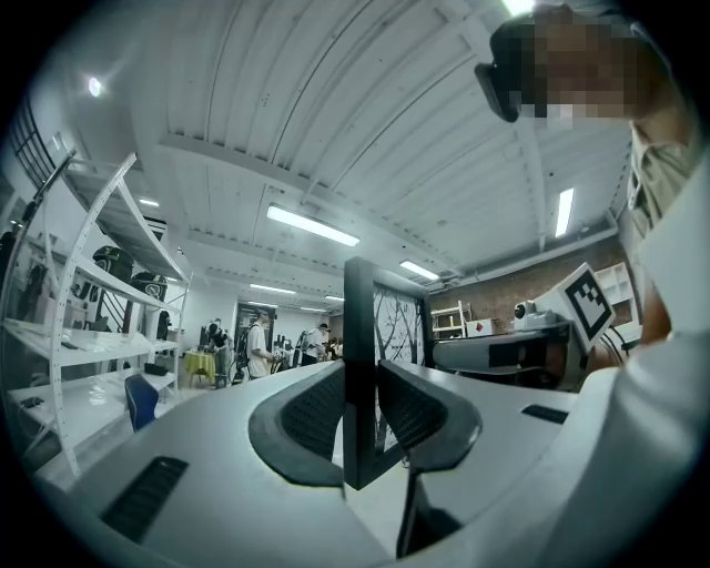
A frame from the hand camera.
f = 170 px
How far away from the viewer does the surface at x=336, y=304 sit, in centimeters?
561.9 centimeters
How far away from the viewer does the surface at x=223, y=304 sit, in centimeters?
472.0 centimeters
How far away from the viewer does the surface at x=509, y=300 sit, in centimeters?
308.3 centimeters
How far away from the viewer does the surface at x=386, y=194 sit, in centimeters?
192.3 centimeters
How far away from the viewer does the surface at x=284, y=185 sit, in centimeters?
149.7 centimeters
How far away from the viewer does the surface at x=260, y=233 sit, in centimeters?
261.6 centimeters
